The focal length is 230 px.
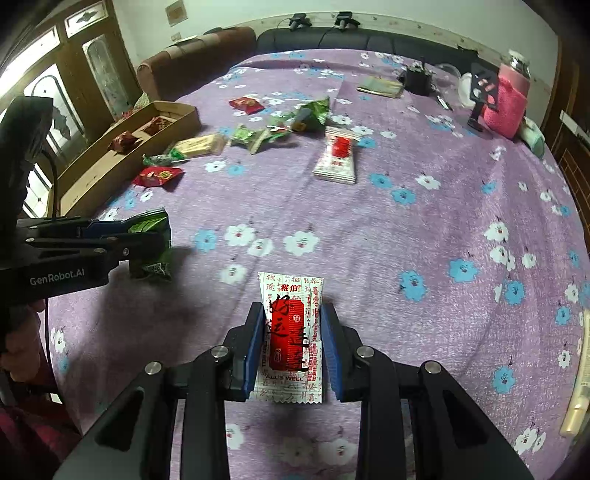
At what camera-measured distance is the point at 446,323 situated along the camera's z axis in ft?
0.399

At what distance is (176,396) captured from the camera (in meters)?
0.059

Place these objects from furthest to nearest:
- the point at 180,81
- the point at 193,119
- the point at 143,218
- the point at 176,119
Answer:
the point at 180,81, the point at 176,119, the point at 193,119, the point at 143,218

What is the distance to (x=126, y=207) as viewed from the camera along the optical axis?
22.4 centimetres

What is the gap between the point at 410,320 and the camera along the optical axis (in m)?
0.129

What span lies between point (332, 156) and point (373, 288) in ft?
0.422

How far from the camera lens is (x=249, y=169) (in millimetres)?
226

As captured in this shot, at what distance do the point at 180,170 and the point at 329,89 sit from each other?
12.06 inches

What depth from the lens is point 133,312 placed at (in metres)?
0.149

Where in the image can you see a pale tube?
(577, 387)

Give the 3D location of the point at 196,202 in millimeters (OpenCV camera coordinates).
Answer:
(-95, -46, 208)

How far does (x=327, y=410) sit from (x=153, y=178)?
11.06 inches

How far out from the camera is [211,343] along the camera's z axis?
0.440 feet

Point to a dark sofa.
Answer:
[332,40]

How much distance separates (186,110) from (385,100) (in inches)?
13.31

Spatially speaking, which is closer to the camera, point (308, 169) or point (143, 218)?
point (143, 218)

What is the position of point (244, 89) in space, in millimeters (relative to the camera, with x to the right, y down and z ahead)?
(-102, -342, 390)

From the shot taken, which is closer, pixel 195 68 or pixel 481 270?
pixel 481 270

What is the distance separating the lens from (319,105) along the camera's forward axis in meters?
0.234
